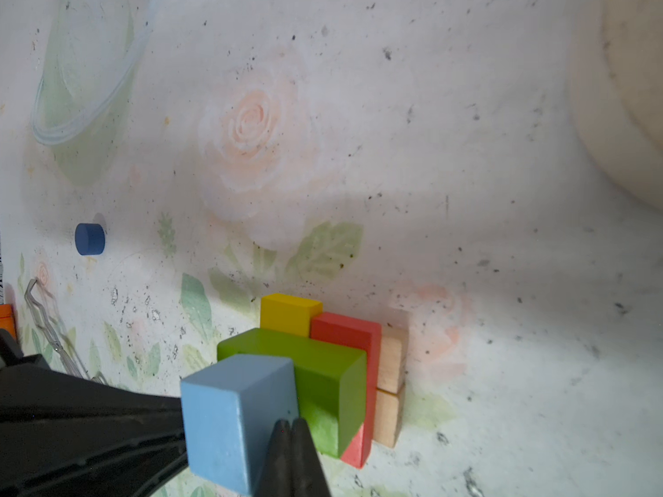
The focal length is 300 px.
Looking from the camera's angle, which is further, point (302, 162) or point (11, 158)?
point (11, 158)

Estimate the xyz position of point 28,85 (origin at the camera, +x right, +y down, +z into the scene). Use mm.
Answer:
(-386, -196, 339)

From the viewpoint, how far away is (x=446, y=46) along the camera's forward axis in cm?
14.2

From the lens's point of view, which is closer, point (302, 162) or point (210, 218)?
point (302, 162)

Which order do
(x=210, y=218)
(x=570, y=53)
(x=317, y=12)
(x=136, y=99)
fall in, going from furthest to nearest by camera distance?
(x=136, y=99), (x=210, y=218), (x=317, y=12), (x=570, y=53)

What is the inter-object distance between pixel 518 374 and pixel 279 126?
0.167m

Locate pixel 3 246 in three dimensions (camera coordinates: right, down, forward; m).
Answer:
(-0.531, -0.005, 0.410)

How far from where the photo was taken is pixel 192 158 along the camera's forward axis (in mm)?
212

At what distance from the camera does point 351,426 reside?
11.2 cm

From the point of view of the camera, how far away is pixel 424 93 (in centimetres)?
14.6

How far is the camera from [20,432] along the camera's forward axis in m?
0.078

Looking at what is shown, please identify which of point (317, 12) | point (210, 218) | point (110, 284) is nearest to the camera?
point (317, 12)

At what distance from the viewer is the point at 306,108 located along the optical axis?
171 millimetres

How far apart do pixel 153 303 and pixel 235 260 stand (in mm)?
106

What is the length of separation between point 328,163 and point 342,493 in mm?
176

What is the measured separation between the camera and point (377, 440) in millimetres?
142

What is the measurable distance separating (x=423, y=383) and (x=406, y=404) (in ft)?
0.048

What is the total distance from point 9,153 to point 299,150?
1.647ft

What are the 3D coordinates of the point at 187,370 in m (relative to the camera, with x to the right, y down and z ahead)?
(-0.118, 0.093, 0.222)

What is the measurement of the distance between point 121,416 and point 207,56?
0.211 meters

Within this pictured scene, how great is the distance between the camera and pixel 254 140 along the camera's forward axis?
0.613ft

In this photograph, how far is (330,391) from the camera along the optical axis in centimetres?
10.2

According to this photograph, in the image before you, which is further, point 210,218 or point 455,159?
point 210,218
